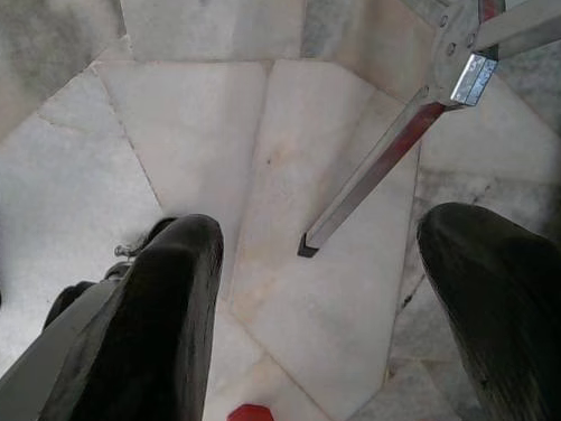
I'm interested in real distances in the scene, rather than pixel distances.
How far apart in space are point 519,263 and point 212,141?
565 mm

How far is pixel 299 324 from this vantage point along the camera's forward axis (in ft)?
2.188

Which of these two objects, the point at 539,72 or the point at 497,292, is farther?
the point at 539,72

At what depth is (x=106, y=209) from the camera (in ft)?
1.962

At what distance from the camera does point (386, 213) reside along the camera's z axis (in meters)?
0.669

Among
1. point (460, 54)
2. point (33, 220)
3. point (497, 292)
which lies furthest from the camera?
point (33, 220)

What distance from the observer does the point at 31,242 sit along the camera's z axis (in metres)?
0.589

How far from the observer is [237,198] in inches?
24.76

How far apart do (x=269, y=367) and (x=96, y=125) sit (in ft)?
1.374

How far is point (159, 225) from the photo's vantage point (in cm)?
60.9

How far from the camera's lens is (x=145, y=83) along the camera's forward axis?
23.06 inches

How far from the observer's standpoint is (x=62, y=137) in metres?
0.578

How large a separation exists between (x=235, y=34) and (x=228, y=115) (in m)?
0.109

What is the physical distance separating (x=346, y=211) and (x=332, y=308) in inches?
8.25

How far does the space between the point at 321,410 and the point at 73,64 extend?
0.605 m

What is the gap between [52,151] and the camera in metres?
0.578

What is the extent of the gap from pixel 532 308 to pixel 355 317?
24.99 inches

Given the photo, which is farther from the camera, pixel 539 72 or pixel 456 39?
pixel 539 72

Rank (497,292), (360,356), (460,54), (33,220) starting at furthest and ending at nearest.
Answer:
(360,356) → (33,220) → (460,54) → (497,292)

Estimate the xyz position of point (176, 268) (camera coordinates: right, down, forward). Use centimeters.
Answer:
(-1.7, 0.9, 7.1)

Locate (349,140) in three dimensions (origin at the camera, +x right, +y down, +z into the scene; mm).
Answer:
(97, -99, 645)

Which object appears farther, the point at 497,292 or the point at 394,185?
the point at 394,185

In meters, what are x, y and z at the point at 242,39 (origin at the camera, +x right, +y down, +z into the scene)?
(-0.051, -0.230, 0.600)
